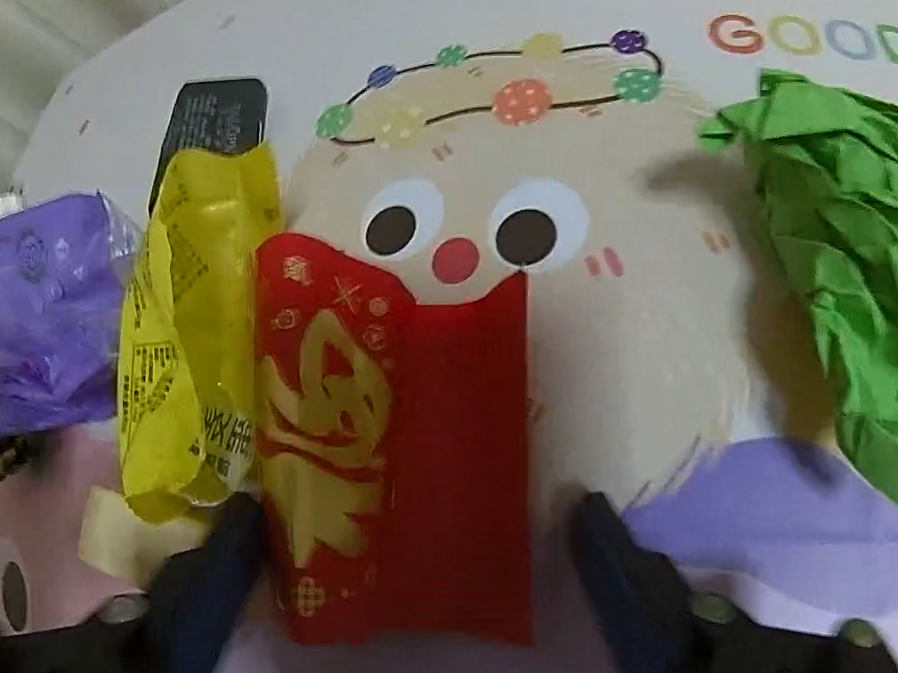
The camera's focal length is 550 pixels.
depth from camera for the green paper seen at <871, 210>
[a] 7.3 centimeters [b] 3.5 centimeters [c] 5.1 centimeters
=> [a]
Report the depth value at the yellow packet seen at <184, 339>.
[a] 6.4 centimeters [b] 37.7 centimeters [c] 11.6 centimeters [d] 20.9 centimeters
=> [c]
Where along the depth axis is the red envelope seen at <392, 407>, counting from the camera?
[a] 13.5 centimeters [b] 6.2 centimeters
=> [a]
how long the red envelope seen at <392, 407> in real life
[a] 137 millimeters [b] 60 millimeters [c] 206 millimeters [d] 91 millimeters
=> [d]
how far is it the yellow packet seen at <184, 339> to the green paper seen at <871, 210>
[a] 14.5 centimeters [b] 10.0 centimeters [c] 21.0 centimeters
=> [a]
